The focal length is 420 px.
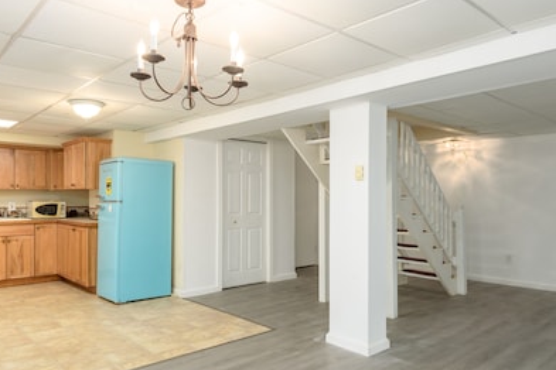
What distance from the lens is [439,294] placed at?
19.1 feet

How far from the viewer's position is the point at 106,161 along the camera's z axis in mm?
5578

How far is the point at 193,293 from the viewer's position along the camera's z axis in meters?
5.75

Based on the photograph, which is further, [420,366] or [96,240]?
[96,240]

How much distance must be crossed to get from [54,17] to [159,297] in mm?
4006

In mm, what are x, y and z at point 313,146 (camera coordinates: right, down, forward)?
(457, -493, 5444)

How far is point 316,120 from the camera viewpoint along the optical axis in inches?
174

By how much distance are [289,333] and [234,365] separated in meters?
0.88

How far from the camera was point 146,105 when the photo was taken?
15.1ft

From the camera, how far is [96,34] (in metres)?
2.71

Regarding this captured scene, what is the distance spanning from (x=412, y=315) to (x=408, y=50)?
3.14 meters

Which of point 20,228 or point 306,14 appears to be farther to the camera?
point 20,228

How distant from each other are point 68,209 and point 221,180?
10.2 ft

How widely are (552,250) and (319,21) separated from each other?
561 centimetres

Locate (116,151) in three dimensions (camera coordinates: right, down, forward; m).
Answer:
(-2.32, -0.47, 6.17)

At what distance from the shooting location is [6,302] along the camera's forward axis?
5310 millimetres

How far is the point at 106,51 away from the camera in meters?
3.00

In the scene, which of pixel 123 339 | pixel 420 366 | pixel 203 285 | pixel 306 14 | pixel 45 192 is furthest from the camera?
pixel 45 192

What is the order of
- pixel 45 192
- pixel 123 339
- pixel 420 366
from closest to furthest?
pixel 420 366, pixel 123 339, pixel 45 192

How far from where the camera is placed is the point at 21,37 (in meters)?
2.78

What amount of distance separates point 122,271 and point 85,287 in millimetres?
1014

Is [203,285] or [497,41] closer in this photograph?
[497,41]

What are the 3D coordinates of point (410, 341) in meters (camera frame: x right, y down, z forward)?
(1.25, 1.47, 3.91)
